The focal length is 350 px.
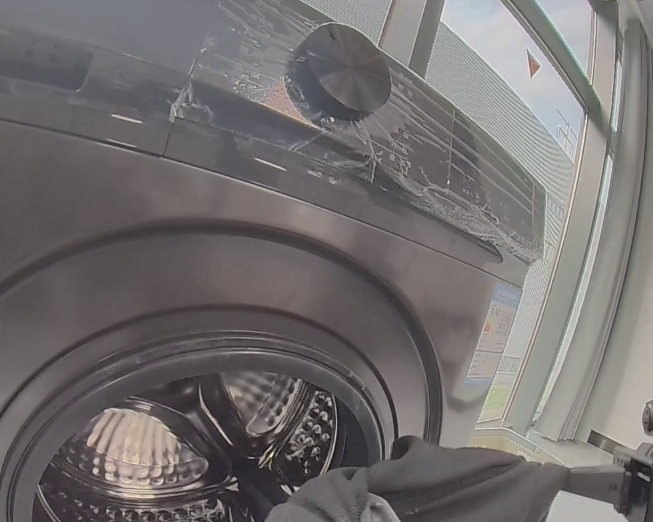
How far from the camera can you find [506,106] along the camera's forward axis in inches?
50.96

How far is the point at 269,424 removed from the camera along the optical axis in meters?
0.577

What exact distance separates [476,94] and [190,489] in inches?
57.37

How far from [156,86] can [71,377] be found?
0.157 metres

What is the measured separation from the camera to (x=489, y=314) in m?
0.326

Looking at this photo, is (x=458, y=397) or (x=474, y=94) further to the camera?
(x=474, y=94)

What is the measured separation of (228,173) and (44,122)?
0.311 feet

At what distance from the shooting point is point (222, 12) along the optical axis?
16.3 cm

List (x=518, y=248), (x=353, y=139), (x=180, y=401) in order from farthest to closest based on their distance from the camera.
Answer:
(x=180, y=401) > (x=518, y=248) > (x=353, y=139)

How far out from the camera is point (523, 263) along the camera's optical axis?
0.346 metres

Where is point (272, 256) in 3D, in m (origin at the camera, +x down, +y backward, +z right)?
(-0.003, -0.207, -0.032)

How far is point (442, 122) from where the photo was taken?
0.257 meters

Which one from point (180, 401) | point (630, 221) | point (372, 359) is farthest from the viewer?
point (630, 221)

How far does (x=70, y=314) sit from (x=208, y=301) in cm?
7.6

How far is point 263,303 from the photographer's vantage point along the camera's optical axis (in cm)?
21.3

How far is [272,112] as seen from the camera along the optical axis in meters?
0.179

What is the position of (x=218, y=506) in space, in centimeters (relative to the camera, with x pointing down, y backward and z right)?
(40.6, -47.7, -18.8)

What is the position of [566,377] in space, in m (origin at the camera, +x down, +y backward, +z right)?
(0.642, -1.675, 1.409)

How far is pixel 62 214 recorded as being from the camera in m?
0.143

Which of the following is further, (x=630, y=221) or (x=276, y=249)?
(x=630, y=221)

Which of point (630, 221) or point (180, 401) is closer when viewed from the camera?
point (180, 401)

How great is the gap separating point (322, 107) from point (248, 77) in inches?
1.79

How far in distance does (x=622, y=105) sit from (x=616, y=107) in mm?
66
